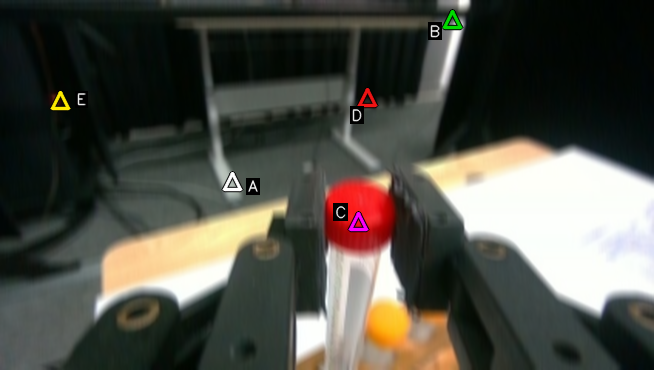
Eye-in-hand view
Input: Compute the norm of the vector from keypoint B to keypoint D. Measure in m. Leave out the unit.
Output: 1.19
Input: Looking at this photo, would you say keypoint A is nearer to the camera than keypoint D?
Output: yes
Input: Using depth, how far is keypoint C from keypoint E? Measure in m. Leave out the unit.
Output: 1.47
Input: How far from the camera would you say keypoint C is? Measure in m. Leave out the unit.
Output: 0.08
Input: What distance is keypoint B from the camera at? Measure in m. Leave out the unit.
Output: 1.28
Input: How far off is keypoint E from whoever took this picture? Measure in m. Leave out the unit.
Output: 1.17
